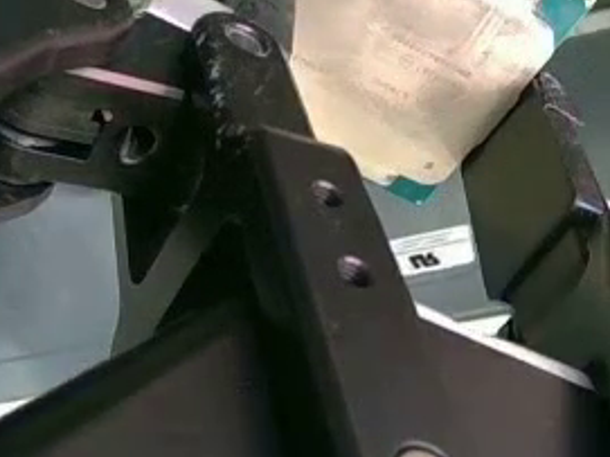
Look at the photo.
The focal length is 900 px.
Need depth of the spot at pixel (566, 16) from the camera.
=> 13.7 cm
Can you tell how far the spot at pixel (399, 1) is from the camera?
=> 13.4 cm
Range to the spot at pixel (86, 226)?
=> 34.0 cm
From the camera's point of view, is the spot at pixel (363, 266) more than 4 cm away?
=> yes
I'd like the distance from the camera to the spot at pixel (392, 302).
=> 8.0 cm
